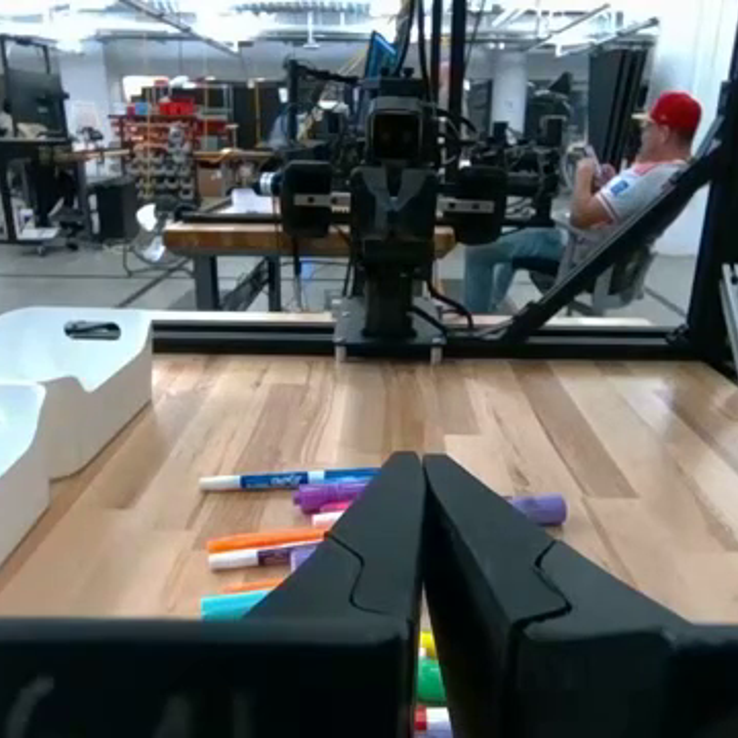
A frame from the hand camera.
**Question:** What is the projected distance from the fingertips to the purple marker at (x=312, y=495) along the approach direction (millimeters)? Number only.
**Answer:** 303

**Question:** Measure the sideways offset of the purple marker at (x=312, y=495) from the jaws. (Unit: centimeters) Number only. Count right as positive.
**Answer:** -5.0

